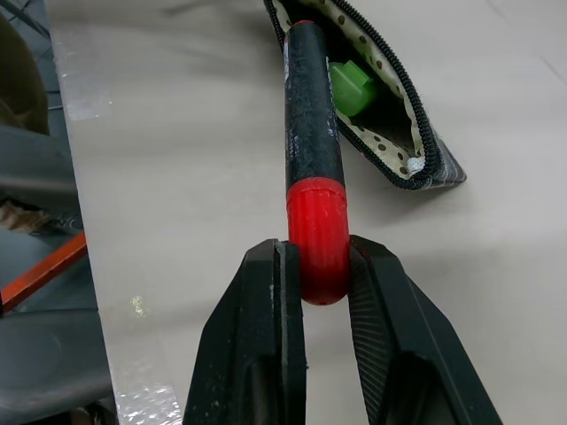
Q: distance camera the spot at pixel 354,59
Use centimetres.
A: 17.5
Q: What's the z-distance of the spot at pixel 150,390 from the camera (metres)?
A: 0.172
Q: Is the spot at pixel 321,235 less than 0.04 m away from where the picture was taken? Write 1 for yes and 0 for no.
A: 0
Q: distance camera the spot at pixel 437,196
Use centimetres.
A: 22.8
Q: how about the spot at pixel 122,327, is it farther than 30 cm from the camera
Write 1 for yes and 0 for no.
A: 0
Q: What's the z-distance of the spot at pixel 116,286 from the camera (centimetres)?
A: 19.2
